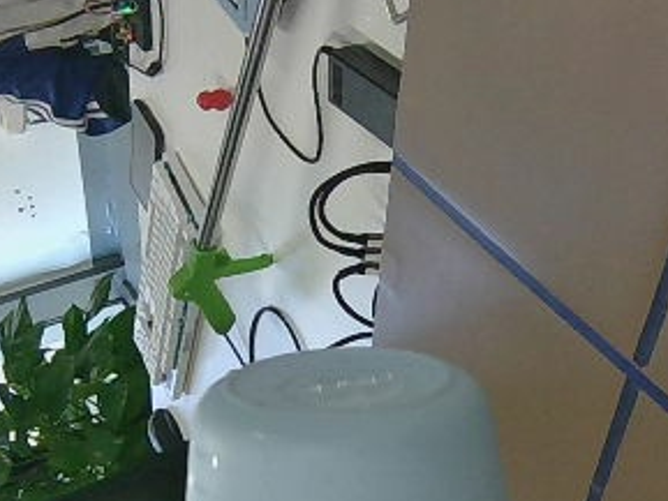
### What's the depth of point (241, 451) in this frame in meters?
approximately 0.181 m

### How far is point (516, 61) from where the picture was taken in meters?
approximately 0.601 m

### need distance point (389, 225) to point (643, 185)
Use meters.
approximately 0.254 m

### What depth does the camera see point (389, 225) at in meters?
approximately 0.768 m

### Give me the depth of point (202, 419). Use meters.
approximately 0.190 m

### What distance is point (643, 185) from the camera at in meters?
approximately 0.542 m

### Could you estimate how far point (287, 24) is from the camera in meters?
approximately 0.971 m

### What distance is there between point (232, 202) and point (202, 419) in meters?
approximately 1.032 m

